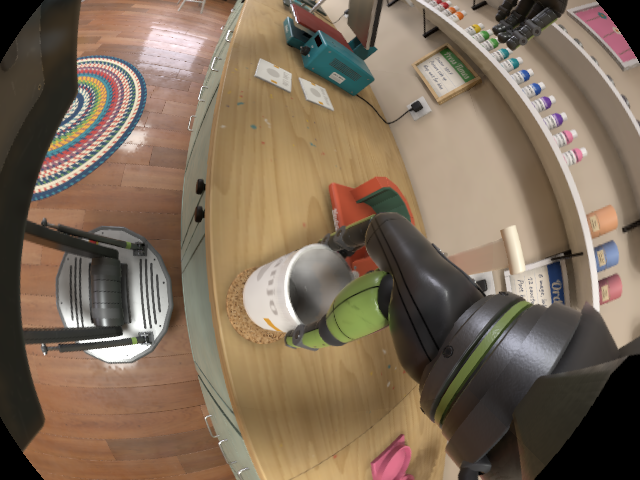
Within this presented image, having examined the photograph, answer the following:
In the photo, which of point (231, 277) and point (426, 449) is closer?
point (231, 277)

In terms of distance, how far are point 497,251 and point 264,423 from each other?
0.380m

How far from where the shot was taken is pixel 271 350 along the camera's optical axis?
25.4 cm

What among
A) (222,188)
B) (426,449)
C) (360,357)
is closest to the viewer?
(222,188)

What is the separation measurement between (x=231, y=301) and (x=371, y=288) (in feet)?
0.640

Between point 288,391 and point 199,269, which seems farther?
point 199,269

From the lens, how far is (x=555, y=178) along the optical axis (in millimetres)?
310

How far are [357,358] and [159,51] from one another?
237.8 centimetres

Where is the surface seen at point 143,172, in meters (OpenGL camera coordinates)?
(-0.953, 0.364, -0.883)

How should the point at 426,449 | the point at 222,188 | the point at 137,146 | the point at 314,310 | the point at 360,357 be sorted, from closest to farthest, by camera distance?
the point at 314,310 → the point at 222,188 → the point at 360,357 → the point at 426,449 → the point at 137,146

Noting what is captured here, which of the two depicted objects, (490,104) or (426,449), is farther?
(490,104)

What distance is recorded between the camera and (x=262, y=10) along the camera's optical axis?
1.677 feet

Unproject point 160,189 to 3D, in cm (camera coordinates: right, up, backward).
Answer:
(-84.9, 26.9, -93.8)

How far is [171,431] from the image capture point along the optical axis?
23.48 inches

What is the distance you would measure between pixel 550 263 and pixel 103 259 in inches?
51.41

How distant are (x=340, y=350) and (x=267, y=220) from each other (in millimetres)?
233

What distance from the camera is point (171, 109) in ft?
3.435

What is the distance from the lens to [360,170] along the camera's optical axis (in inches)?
20.29

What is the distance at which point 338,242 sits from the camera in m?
0.178

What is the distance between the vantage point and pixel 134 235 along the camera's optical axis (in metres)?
0.627

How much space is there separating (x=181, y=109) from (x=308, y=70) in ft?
3.695

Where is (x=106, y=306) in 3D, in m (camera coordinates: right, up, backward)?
(-0.653, -0.203, -0.425)

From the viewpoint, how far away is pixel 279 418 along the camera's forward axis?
0.733 feet
